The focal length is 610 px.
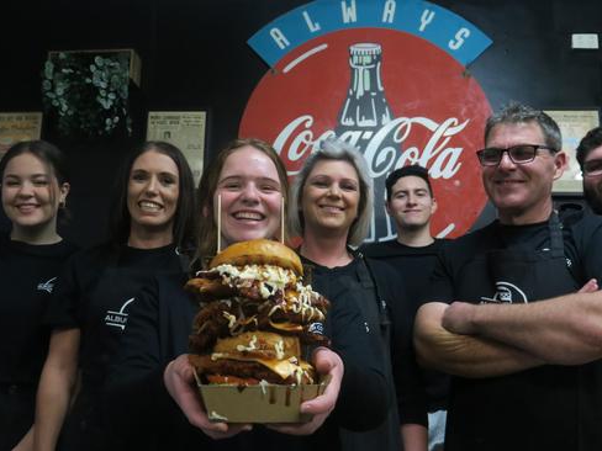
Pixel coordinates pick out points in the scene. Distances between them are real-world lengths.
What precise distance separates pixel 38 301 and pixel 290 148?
2191 mm

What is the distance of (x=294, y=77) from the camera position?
14.2 feet

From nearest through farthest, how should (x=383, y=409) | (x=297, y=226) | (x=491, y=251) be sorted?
(x=383, y=409), (x=491, y=251), (x=297, y=226)

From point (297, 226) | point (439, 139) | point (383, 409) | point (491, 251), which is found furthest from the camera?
point (439, 139)

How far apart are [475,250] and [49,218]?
175 cm

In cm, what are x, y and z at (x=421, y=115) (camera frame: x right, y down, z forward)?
(83, -76, 425)

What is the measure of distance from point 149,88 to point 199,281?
3546 millimetres

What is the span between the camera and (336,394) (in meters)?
1.15

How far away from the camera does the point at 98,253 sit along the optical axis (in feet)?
7.43

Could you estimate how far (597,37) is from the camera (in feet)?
14.4

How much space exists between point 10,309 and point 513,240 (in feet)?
6.25

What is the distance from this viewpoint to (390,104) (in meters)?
4.28

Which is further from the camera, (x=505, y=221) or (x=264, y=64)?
(x=264, y=64)

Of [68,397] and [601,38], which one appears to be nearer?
[68,397]

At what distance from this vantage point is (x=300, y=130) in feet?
13.9

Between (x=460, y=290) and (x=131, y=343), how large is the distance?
1.12 m

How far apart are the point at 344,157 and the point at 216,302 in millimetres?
1314

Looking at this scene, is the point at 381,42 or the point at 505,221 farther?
the point at 381,42

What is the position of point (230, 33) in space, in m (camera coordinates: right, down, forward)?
(-0.52, -1.41, 4.51)

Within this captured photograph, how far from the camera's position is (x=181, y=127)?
4334 mm

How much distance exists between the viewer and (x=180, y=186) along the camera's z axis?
7.77 ft

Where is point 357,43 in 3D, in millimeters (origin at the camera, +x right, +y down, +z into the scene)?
(396, -1285, 4337)

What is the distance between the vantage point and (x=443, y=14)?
4.36m
